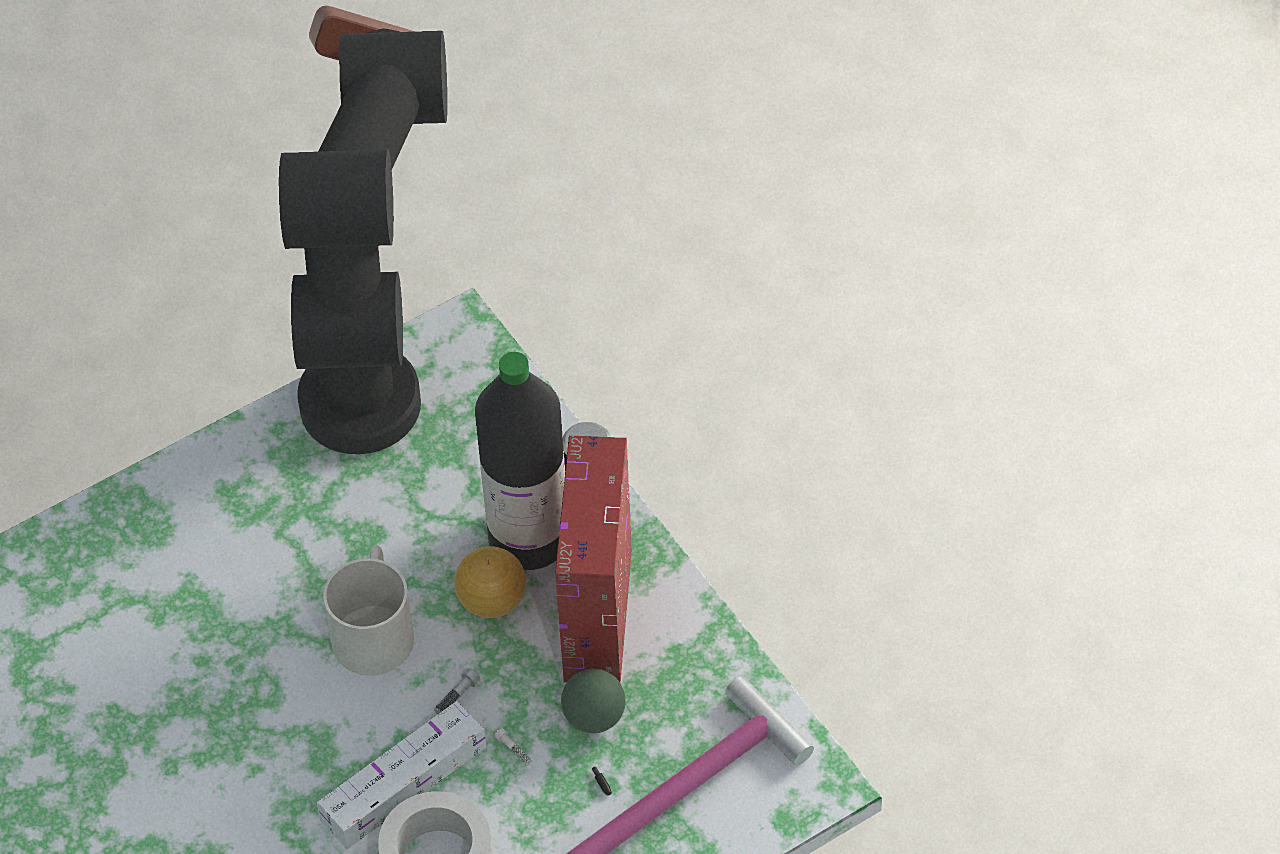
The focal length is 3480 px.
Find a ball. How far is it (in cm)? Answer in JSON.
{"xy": [593, 701], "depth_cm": 355.9}
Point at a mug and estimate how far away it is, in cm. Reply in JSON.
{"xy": [369, 615], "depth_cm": 369.5}
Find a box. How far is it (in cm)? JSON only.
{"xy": [594, 555], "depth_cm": 348.6}
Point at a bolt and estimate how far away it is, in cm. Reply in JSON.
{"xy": [507, 741], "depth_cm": 359.3}
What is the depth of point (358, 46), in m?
3.791
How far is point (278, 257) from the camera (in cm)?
480.5
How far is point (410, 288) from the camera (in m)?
4.768
